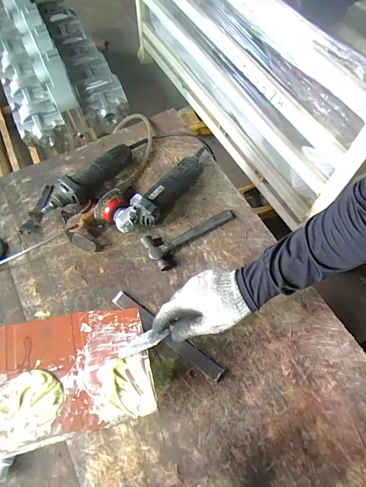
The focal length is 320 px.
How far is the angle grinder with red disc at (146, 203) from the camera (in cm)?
79.1
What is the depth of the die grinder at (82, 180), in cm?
83.9
